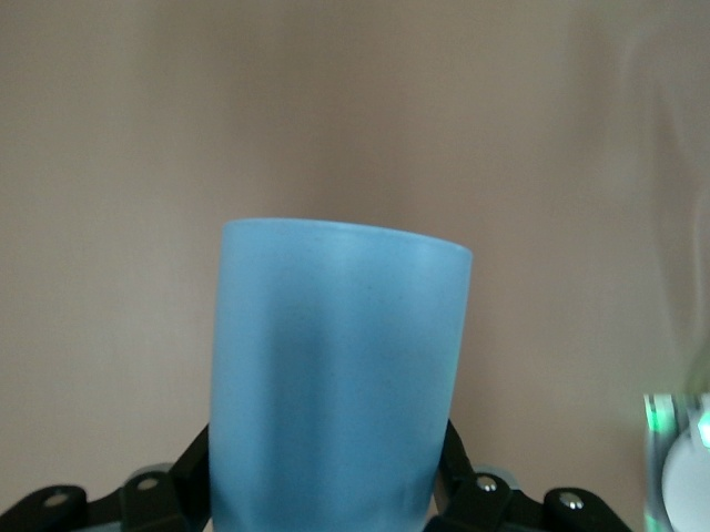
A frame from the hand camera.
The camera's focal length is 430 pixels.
How far does the spot at pixel column 131, row 248 sit from the cup at column 338, row 377? Reply in plain English.
A straight line from the cup at column 338, row 377 to the spot at pixel column 131, row 248 would be 37.4 centimetres long.
Where along the depth axis is the cup at column 338, row 377, counting from the camera? Reply in plain English.
The photo places the cup at column 338, row 377 at a depth of 9.9 centimetres.
For this image, determine the depth of the spot at pixel column 214, row 298. Reply in plain English.
In this image, the depth of the spot at pixel column 214, row 298 is roughly 42.1 centimetres.
